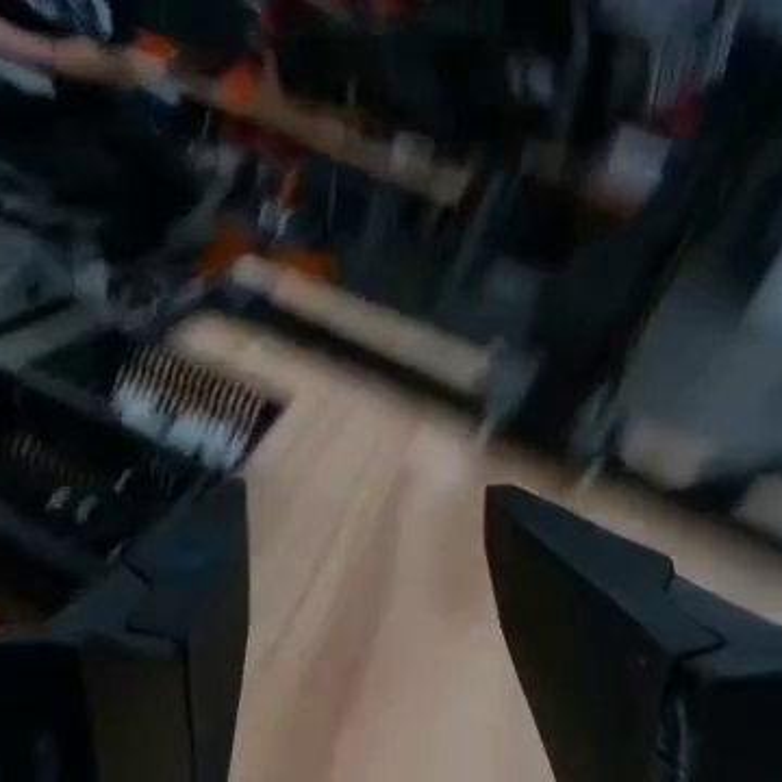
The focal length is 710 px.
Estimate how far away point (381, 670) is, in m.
0.38
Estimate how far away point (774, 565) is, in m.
0.63
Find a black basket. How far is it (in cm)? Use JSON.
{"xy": [168, 394], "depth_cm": 51.8}
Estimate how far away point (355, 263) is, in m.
2.92
